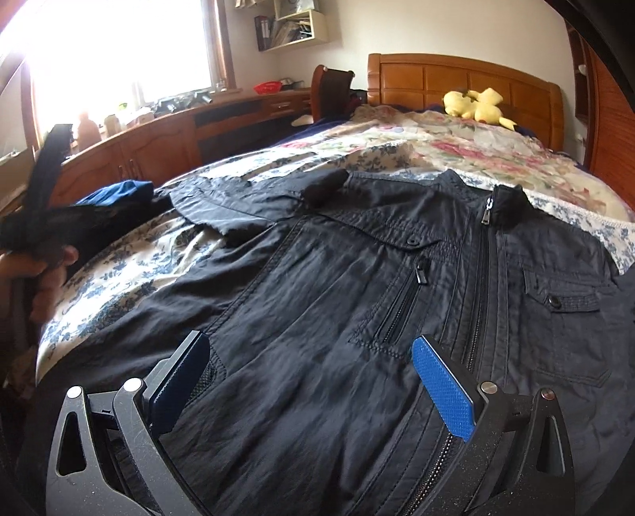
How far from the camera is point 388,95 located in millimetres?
1353

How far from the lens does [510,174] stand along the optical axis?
18.24 inches

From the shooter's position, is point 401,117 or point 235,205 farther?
point 401,117

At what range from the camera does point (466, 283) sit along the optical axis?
19.1cm

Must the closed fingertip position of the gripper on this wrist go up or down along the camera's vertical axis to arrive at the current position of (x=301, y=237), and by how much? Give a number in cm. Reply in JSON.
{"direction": "up", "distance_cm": 6.3}

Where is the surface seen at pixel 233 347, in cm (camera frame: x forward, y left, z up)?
(15.8, 5.4, -5.9)

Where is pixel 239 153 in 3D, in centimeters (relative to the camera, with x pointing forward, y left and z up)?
(122.0, 39.4, 61.1)

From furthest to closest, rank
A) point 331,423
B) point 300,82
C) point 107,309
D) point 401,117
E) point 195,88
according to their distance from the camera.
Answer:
point 300,82, point 195,88, point 401,117, point 107,309, point 331,423

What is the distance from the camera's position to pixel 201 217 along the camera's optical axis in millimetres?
328

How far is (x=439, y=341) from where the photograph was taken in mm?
147

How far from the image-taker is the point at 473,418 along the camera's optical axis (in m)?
0.05

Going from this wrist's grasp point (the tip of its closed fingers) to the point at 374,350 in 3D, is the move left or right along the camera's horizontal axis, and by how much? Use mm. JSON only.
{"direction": "right", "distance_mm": 40}

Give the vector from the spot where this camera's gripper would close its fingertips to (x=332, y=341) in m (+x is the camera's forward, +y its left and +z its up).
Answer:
(0.028, -0.013, -0.016)

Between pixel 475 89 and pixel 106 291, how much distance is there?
6.252 feet

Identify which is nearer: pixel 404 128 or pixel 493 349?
pixel 493 349

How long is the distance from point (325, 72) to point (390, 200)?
1.05 m

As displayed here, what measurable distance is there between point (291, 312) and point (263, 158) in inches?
22.72

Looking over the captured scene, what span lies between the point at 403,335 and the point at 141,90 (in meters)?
1.79

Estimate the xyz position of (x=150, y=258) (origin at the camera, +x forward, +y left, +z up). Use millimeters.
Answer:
(287, 223, 6)

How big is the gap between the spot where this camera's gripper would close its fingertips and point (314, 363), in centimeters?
2.9

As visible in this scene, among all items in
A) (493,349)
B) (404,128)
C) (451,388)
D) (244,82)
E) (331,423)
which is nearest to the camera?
(451,388)

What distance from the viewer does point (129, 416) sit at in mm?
46

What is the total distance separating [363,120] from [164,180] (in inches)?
41.42

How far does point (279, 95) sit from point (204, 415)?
1.75 meters

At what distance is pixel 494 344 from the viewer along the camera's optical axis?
13.2 centimetres

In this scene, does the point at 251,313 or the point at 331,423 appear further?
the point at 251,313

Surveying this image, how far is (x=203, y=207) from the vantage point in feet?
1.18
